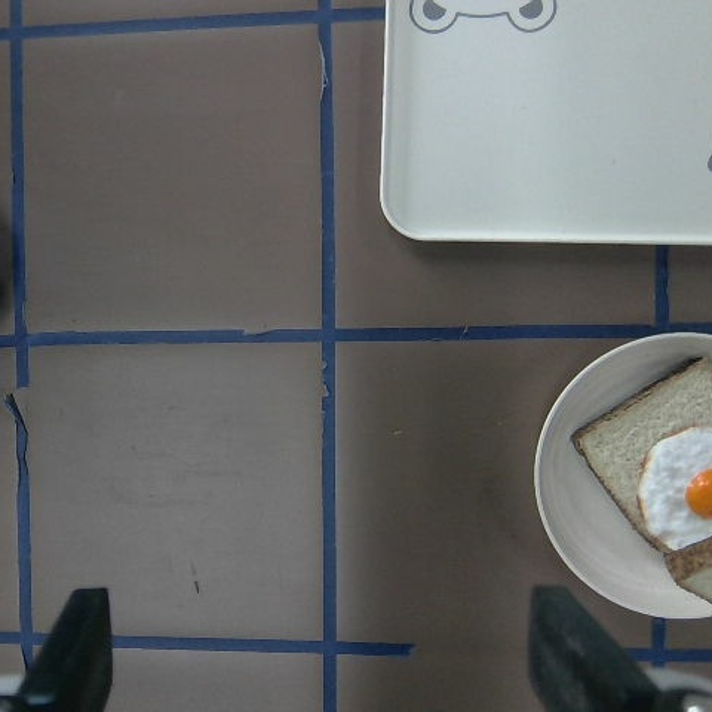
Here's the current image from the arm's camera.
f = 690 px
Are the gripper fingertips closer than 600 millimeters to the plate at (591, 534)?
yep
From the tips of the fingers, how far forward along the approach axis is the bread at (687, 399)?
323 millimeters
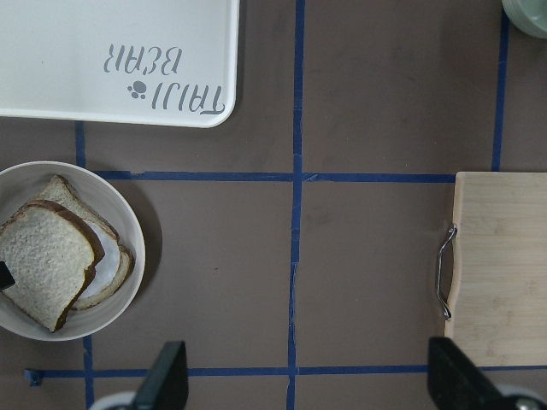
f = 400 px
Are the gripper fingertips closer than 800 millimeters to the bread at (52, 252)?
yep
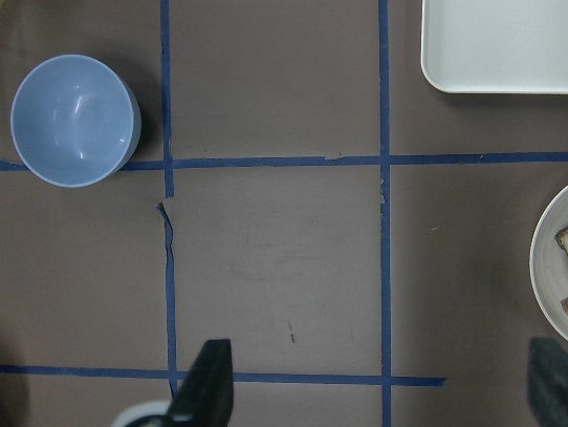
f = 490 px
Are the gripper fingertips closer than 580 millimeters to the plate at (555, 277)?
yep
